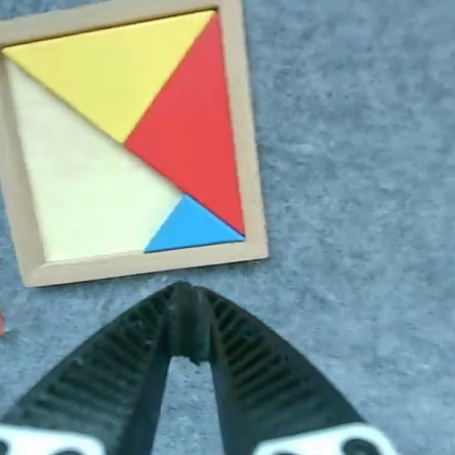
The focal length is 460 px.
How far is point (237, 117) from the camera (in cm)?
20.3
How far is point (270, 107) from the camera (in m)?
0.21
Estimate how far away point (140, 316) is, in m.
0.11
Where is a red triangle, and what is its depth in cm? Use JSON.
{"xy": [195, 133], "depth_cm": 20.7}
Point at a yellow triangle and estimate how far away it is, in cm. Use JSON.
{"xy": [109, 65], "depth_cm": 20.7}
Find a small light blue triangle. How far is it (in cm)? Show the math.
Location: (192, 228)
Opposite edges: (188, 195), (194, 246)
Apparent size = √((194 - 188)² + (246 - 195)²) = 51 px
True size ≈ 2.4 cm
Depth = focal length × true size / apparent size = 460 × 2.4 / 51 = 21.6 cm
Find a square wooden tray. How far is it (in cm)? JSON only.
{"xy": [102, 14], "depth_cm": 20.5}
